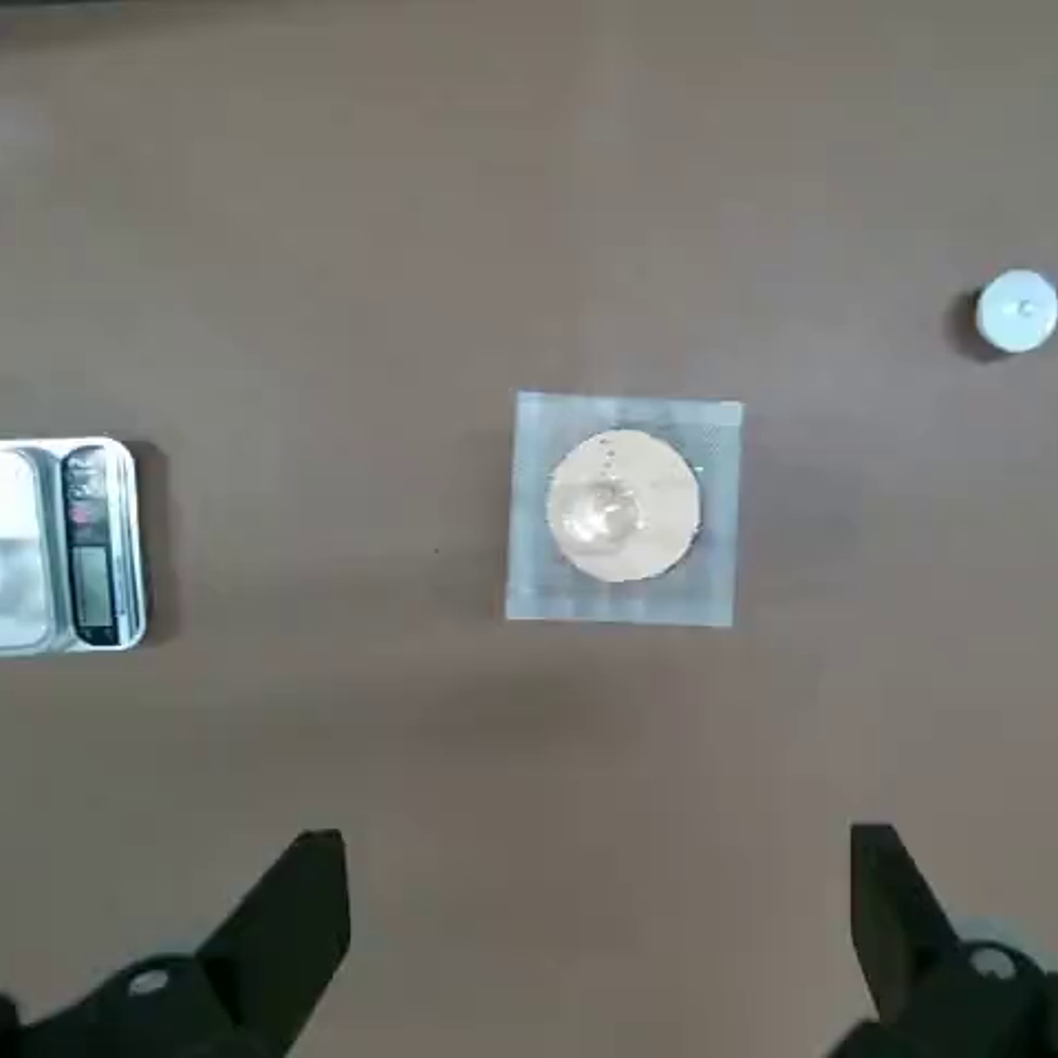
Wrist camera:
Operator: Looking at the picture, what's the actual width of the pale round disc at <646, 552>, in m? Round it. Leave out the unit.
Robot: 0.08
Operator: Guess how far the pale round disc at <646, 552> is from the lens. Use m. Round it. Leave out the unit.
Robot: 0.47
